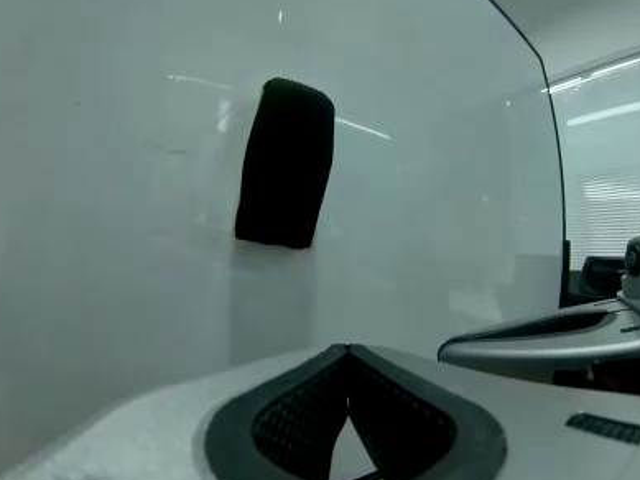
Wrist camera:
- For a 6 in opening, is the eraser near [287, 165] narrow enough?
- Yes
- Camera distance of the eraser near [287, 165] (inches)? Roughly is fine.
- Around 7 in
